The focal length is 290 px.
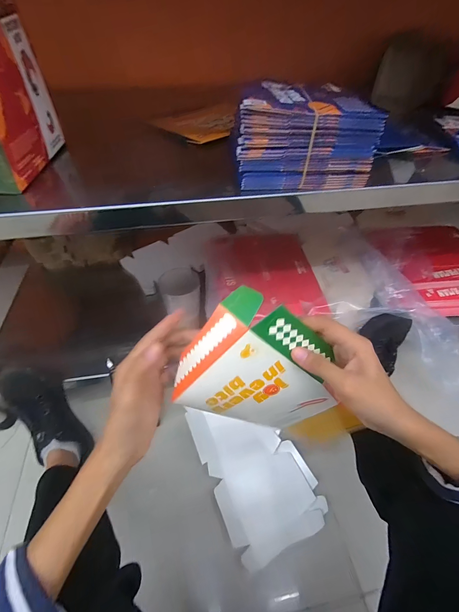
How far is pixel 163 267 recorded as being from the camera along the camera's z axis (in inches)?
34.46

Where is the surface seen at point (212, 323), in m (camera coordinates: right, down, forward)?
(-0.016, 0.016, 0.262)

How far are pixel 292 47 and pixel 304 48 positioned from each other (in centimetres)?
2.2

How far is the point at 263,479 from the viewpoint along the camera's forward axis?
0.560 m

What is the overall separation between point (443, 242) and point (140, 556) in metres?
0.890

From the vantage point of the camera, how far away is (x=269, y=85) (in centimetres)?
39.3

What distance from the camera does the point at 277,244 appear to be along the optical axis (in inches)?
29.43

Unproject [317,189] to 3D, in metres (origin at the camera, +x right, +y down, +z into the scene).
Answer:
(0.113, -0.150, 0.370)

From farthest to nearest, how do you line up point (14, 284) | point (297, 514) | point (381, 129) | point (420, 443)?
point (14, 284) > point (297, 514) > point (381, 129) > point (420, 443)

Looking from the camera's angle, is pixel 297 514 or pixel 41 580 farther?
pixel 297 514

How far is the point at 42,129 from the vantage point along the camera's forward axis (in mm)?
388

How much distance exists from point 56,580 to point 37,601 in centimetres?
1.4

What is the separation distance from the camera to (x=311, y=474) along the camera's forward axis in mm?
558

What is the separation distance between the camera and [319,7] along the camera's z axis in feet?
1.686

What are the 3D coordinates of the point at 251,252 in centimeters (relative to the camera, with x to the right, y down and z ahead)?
(5.5, -13.3, 71.4)

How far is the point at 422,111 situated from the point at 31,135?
2.159 ft

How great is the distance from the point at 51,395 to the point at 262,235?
62.8cm

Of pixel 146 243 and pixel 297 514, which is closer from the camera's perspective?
pixel 297 514

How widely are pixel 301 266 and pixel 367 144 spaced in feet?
1.180

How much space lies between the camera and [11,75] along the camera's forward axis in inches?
12.57

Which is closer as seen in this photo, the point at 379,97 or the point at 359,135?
the point at 359,135

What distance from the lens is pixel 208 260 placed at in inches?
27.16

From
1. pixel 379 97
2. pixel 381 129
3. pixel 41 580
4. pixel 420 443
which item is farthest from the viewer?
pixel 379 97
